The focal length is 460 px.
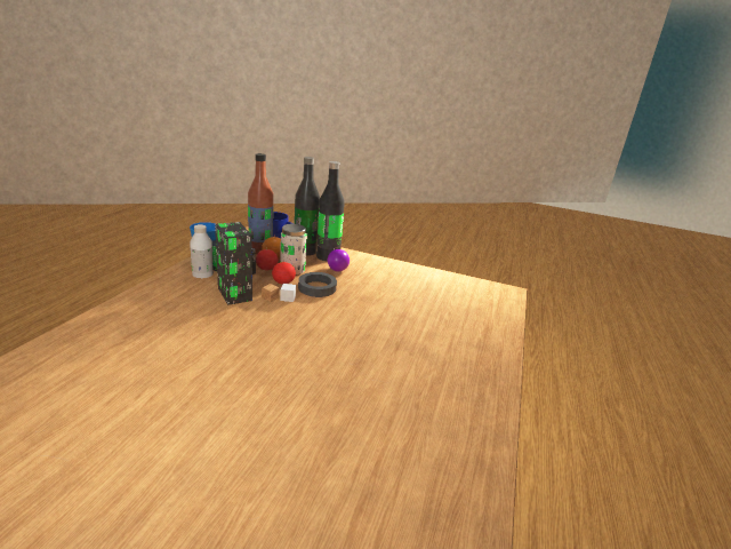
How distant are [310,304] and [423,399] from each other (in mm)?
421

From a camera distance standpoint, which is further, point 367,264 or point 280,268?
point 367,264

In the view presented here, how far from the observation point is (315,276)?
1308 mm

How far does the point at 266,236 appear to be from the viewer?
4.696 ft

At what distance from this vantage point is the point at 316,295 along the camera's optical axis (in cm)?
123.3

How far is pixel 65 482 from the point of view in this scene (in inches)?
26.31

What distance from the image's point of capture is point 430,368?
99.7 centimetres

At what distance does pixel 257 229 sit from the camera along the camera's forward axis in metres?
1.413

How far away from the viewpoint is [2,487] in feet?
2.135

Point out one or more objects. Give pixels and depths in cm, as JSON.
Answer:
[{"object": "box", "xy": [234, 262], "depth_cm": 111.4}, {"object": "ball", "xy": [338, 260], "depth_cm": 134.9}, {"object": "bottle", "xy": [307, 206], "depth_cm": 140.3}]

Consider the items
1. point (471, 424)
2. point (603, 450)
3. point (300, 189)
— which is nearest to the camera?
point (471, 424)

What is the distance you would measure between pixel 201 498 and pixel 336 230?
0.886 metres

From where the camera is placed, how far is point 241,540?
615mm

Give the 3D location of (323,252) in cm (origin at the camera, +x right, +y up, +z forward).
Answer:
(-12.9, 6.9, 143.9)

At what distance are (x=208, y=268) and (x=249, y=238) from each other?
0.231 metres

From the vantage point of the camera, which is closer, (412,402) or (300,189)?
(412,402)

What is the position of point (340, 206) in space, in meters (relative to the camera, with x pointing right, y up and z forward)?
(-0.073, 0.203, 1.387)

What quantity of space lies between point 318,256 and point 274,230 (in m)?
0.173
